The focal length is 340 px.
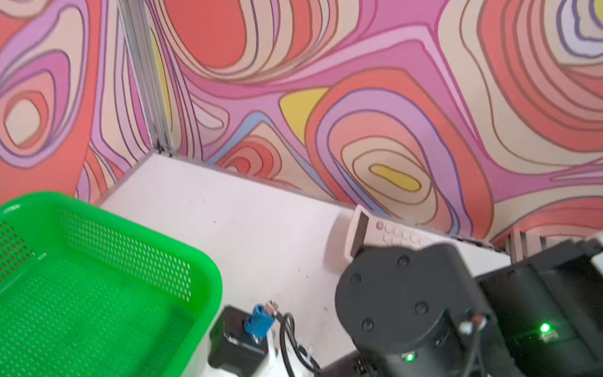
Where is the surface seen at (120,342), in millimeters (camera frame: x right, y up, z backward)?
(-245, -195, -406)

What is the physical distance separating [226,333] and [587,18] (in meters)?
0.527

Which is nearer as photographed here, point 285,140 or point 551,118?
point 551,118

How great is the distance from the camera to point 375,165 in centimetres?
66.0

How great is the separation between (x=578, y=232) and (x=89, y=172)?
2.816 ft

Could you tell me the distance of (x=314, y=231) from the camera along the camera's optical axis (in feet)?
1.969

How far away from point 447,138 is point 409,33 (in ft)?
0.550

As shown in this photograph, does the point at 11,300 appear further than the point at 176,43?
No

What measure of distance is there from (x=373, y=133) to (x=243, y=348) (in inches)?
19.21

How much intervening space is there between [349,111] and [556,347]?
1.527ft

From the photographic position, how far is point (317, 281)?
0.523 meters

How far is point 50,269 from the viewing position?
470mm

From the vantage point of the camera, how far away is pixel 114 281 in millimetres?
471

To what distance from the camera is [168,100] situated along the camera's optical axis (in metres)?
0.722

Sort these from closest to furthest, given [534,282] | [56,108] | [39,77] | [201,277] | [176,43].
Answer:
[534,282]
[201,277]
[39,77]
[56,108]
[176,43]

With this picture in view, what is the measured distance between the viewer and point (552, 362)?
19.7 centimetres

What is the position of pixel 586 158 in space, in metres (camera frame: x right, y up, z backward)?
(0.394, 0.034, -0.554)

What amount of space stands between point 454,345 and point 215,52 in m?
0.586

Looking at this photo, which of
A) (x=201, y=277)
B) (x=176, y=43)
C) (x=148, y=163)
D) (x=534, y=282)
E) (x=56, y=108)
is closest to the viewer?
(x=534, y=282)

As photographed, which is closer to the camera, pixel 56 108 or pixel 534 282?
pixel 534 282

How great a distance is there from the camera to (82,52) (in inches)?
21.38

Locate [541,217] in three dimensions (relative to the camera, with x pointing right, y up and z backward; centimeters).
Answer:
(38.8, -5.1, -62.7)

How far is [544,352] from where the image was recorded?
20.2cm
